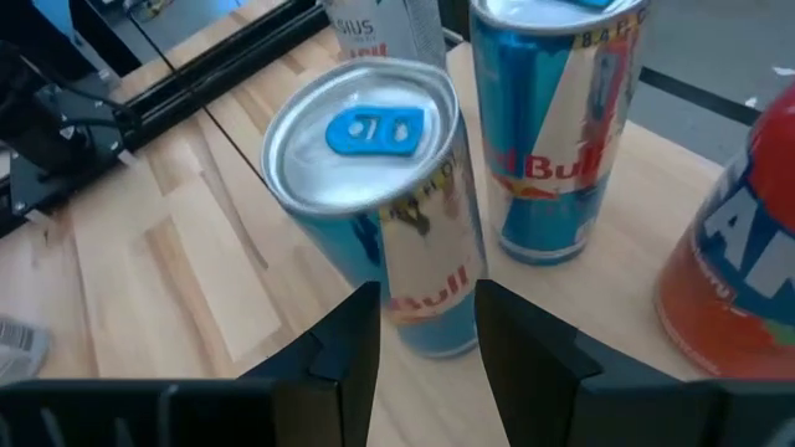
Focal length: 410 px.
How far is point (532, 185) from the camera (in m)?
0.16
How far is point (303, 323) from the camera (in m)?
0.28
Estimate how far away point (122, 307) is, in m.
0.33
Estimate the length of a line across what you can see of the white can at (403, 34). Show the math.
Physical size ~ 5.7 cm
Endpoints: (337, 34), (442, 34)
Apparent size = 442 - 337 = 105 px
